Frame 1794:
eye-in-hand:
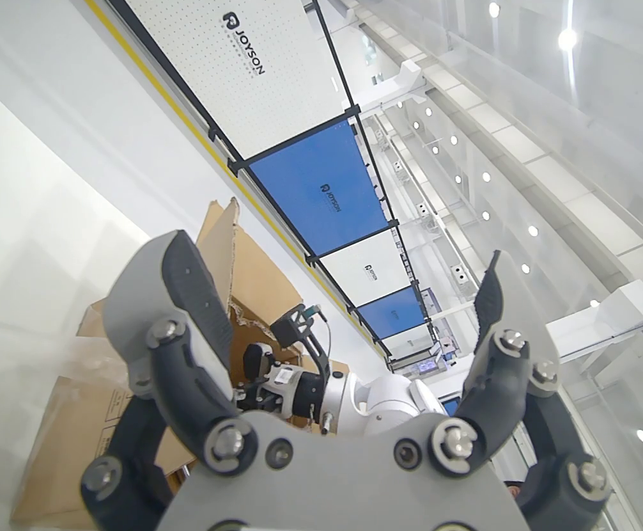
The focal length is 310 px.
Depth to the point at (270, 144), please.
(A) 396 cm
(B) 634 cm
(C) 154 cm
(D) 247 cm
(D) 247 cm
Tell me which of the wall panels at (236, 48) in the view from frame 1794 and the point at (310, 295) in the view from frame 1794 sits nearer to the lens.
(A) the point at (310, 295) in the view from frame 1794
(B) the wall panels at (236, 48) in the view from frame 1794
(B) the wall panels at (236, 48) in the view from frame 1794
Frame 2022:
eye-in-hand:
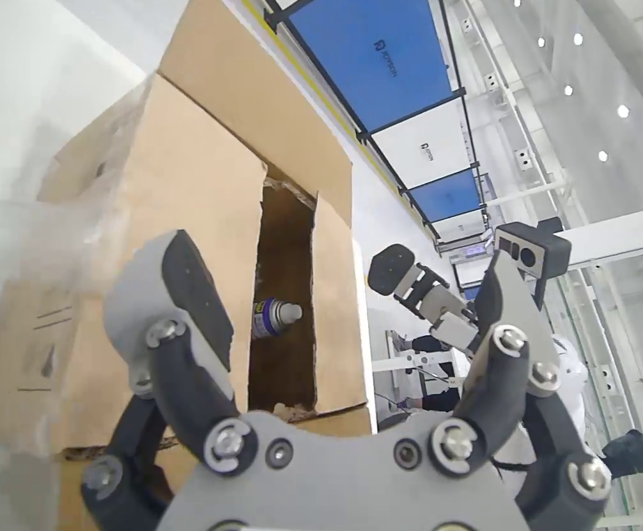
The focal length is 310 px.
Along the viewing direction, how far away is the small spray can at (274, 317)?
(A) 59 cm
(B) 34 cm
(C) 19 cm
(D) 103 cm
(B) 34 cm
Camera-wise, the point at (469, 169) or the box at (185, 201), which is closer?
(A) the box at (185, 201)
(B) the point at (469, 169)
(A) the box at (185, 201)
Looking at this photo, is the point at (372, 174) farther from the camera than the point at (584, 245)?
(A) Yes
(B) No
(B) No
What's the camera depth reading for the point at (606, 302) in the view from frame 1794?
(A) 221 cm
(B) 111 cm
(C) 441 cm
(C) 441 cm
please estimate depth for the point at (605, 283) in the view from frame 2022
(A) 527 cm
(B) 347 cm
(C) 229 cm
(A) 527 cm
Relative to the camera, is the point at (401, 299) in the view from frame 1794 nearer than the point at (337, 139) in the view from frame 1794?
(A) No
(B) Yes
(A) No
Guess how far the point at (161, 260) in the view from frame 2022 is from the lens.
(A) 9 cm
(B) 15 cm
(A) 9 cm
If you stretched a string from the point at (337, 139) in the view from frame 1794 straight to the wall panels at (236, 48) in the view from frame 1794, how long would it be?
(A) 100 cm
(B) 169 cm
(A) 100 cm
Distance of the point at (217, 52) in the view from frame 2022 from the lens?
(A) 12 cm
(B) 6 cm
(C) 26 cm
(C) 26 cm
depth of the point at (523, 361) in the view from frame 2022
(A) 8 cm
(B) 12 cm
(A) 8 cm
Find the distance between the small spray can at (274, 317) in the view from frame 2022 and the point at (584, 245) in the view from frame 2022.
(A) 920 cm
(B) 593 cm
(B) 593 cm
